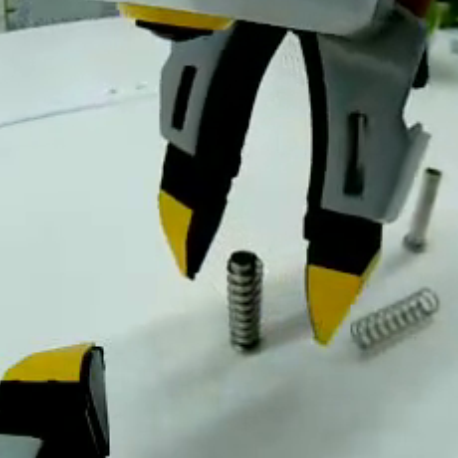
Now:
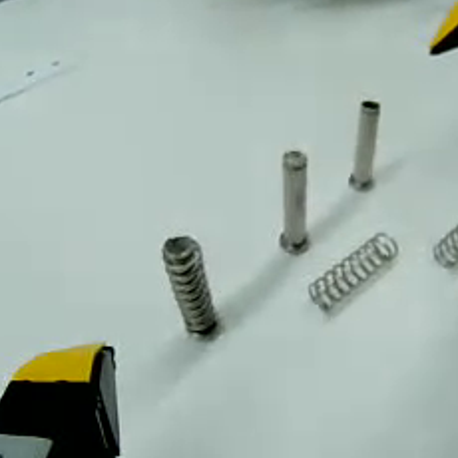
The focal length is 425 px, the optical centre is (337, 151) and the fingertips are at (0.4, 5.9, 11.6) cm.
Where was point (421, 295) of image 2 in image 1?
[454, 351]
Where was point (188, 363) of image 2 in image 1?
[227, 373]
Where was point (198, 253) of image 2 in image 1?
[259, 270]
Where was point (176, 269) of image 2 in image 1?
[237, 279]
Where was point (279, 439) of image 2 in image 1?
[300, 452]
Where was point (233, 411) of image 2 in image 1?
[261, 420]
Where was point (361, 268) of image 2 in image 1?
[402, 318]
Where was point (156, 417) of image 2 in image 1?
[185, 413]
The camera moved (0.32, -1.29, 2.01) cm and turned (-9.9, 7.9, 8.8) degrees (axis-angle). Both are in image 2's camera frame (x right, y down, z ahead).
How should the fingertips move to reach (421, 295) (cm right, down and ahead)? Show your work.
Match in image 1: (454, 351)
Lens distortion: too large to triangulate
Estimated depth ~ 20.8 cm
Right of the camera ~ 4.3 cm
Down from the camera ~ 7.5 cm
Offset = (right, down, depth) - fingertips = (4.3, 7.5, 20.8) - (0.4, 5.9, 11.6) = (3.9, 1.6, 9.2) cm
Is that point where the fingertips would close? no
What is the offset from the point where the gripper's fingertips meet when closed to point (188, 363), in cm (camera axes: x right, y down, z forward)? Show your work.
Match in image 1: (227, 373)
Lens distortion: significant, but it mostly cancels in the depth
With the camera's turn undone = (227, 373) rotated by (9.9, -7.9, -8.8) degrees = (202, 311)
Shift in y = 311 - 363 = -52 px
Pixels from centre = 311 - 151 = 160 px
Depth = (focal length * move down - pixels from centre * move ahead) / shift = (425 * (-1.29) - 160 * 2.01) / (-52) = (-548.25 - 321.6) / (-52) = -869.85 / (-52) = 16.7 cm
Right of the camera ~ -6.8 cm
Down from the camera ~ 9.7 cm
Offset = (right, down, depth) - fingertips = (-6.8, 9.7, 16.7) - (0.4, 5.9, 11.6) = (-7.2, 3.8, 5.1) cm
Is that point where the fingertips would close? no
